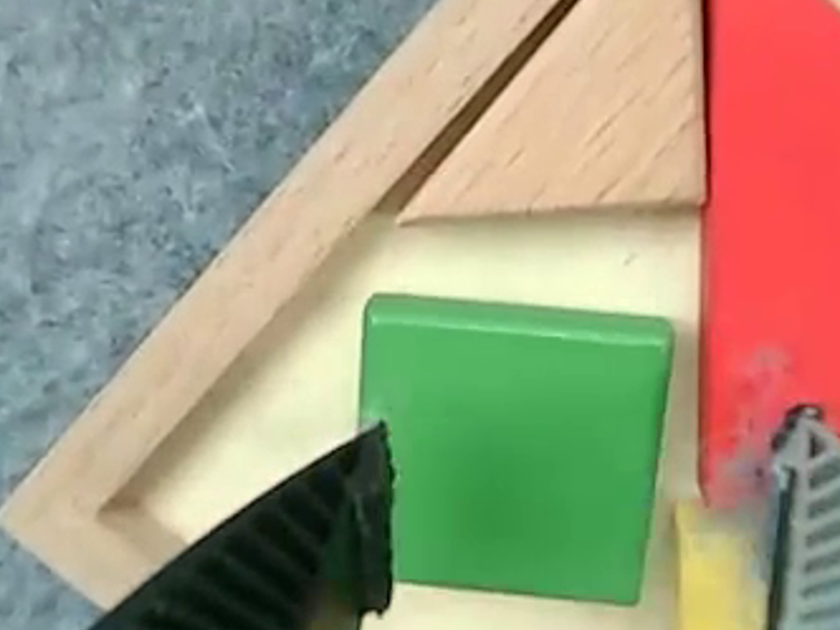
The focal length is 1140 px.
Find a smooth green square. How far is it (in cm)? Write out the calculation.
Position in the image: (517, 423)
Edges: (492, 591), (520, 304)
Size in pixels = sqrt((520 - 492)**2 + (591 - 304)**2) = 288 px
Real size ~ 3.6 cm
Distance from the camera = focal length * real size / size in pixels = 1140 * 3.6 / 288 = 14.2 cm
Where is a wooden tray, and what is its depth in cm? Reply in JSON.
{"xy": [254, 352], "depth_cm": 13.6}
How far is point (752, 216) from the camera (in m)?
0.124
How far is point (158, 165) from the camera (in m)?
0.137
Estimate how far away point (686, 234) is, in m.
0.131
